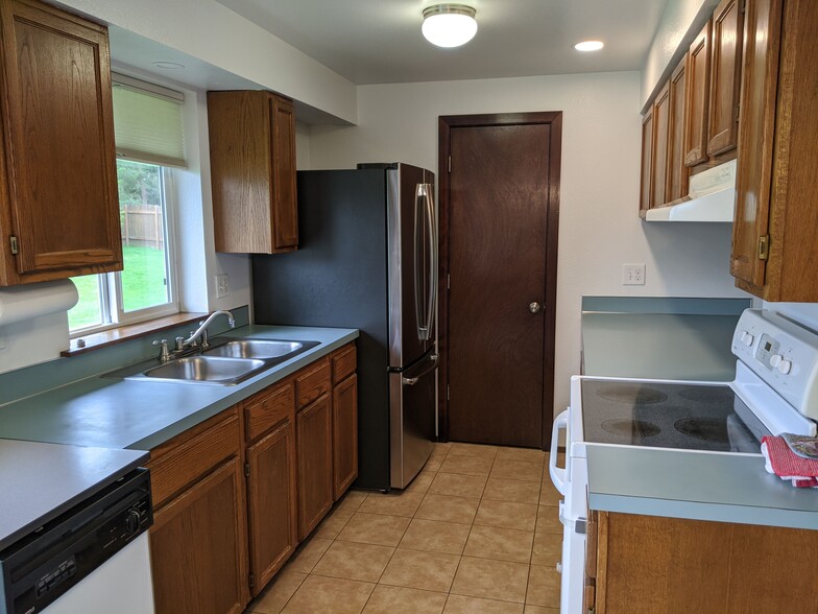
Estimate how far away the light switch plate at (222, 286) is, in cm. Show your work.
Opposite edges: (222, 273), (222, 297)
Actual size ≈ 12.2 cm
Apparent size = 297 - 273 = 24 px
Focal length ≈ 650 px
Distance from the camera = focal length · actual size / apparent size = 650 · 12.2 / 24 = 330.4 cm
